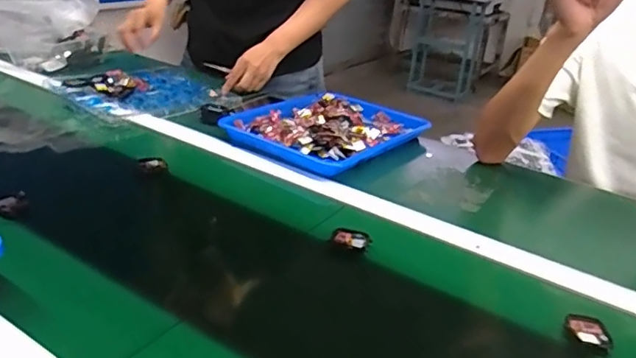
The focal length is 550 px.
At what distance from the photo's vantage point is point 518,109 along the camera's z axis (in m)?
0.795

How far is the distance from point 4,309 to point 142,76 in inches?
26.44

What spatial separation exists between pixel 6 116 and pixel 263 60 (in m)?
0.596

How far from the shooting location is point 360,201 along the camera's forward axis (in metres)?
0.741

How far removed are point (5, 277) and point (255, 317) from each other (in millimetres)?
867

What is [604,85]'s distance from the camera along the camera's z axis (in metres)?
0.848

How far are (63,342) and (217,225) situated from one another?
861 millimetres

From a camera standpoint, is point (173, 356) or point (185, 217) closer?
point (173, 356)

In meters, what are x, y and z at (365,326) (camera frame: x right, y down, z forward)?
(0.112, 0.349, 1.295)

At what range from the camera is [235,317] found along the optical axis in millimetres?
1343

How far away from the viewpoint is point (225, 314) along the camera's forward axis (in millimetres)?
1357

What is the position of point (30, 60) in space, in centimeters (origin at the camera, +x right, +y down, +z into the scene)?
(-58.6, -24.1, 111.6)

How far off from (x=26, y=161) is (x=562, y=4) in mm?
1186

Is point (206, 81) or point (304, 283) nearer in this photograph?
point (206, 81)

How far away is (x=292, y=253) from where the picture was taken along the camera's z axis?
133.7cm

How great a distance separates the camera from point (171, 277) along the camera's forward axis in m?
1.376

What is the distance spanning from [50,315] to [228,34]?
81.5 cm

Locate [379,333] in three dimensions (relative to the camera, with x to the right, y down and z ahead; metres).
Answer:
(0.144, 0.361, 1.281)

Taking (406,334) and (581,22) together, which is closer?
(581,22)

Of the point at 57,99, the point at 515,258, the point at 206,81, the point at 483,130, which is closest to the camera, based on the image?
the point at 515,258

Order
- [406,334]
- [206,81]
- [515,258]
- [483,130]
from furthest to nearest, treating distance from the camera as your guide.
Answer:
[406,334] → [206,81] → [483,130] → [515,258]

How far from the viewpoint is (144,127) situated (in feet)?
2.927

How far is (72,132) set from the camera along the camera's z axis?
133.3cm
